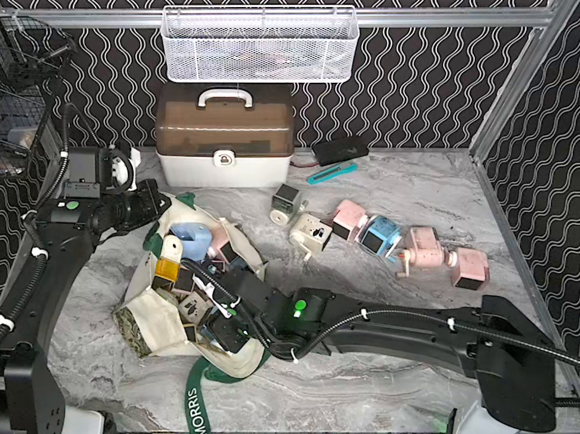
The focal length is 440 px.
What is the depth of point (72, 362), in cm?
87.2
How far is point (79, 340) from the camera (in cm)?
89.7
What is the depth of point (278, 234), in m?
1.05
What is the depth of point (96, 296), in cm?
95.8
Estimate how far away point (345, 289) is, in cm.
97.0
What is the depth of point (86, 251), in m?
0.57
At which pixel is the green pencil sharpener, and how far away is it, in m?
(286, 201), 1.015 m
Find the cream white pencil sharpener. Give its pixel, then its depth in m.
(308, 233), 1.003 m
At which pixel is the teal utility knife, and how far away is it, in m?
(327, 173), 1.170 m
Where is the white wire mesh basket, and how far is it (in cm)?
(290, 43), 103.5 cm
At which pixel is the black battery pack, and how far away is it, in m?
(334, 151), 1.201 m
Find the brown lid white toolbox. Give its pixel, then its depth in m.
(222, 135), 1.086 m
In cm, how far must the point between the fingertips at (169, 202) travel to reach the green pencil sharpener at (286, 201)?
29.8
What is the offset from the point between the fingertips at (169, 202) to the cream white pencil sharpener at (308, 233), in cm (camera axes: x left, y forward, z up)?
-28.6, 16.9, -7.3
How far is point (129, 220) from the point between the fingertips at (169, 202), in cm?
12.8
